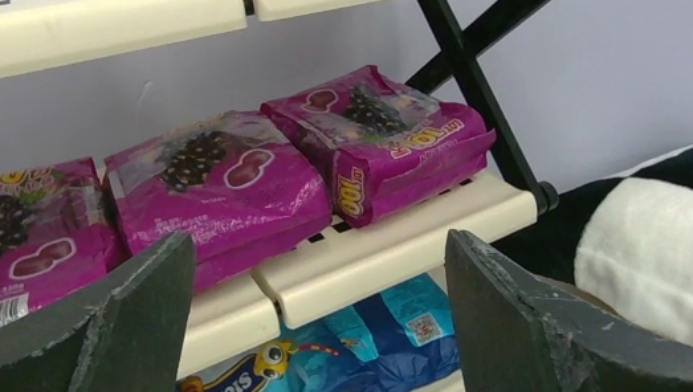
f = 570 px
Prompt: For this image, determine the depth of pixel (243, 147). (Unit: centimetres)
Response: 40.4

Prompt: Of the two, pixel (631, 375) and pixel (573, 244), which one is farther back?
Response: pixel (573, 244)

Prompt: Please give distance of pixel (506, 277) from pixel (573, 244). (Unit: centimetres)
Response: 53.9

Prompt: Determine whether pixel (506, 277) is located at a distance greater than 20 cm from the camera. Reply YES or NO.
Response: NO.

